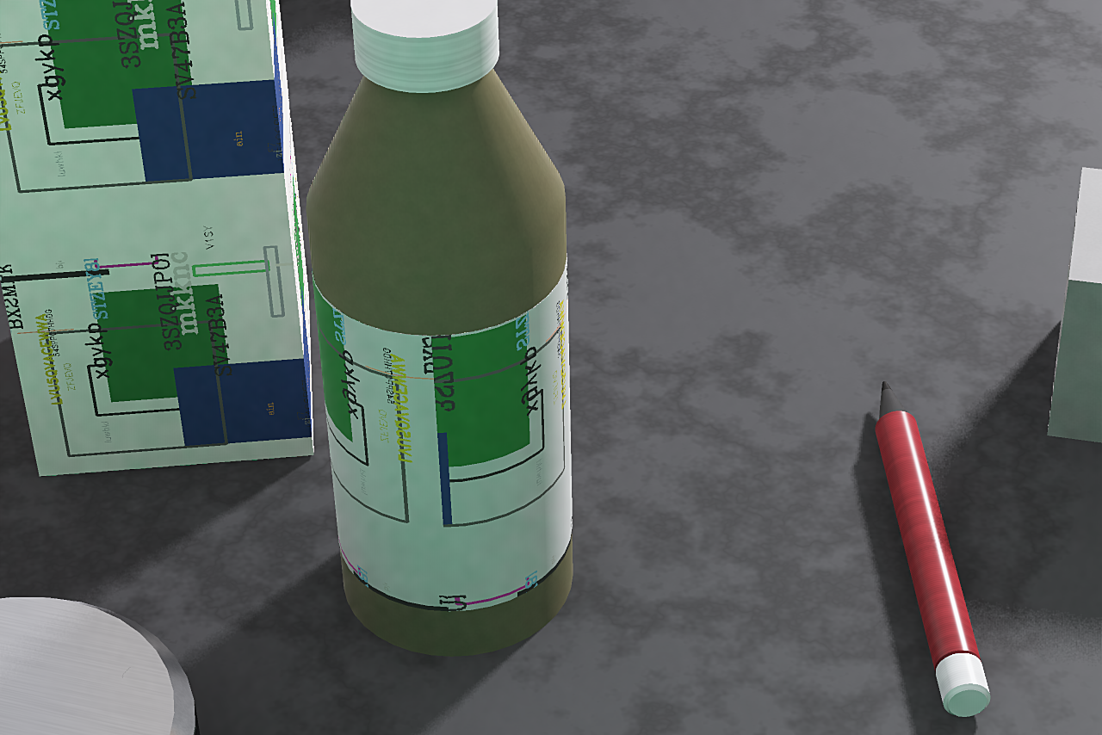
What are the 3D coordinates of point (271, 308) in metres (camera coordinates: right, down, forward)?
(-0.069, -0.015, 0.609)

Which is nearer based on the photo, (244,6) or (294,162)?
(244,6)

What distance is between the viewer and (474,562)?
0.564 metres

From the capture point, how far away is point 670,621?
0.590 m

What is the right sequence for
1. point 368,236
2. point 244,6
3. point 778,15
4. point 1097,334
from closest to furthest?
point 368,236, point 244,6, point 1097,334, point 778,15

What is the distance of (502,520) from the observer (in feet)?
1.834

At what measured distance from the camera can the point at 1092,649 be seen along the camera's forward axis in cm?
58.0

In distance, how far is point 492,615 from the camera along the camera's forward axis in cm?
57.6

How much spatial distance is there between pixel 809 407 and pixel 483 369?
14.8 cm

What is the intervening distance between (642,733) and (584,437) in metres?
0.106

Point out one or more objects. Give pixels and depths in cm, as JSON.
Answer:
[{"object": "pen", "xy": [931, 561], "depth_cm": 58.9}]

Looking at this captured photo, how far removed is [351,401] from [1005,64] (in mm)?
322

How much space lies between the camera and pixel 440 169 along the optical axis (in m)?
0.507

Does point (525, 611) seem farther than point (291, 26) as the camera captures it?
No

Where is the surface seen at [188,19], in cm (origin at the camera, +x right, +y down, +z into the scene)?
(-8.2, -7.9, 55.6)

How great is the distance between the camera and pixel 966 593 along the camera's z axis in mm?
596

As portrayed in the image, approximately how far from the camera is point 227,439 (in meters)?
0.633

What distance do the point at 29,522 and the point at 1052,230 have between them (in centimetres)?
30.2
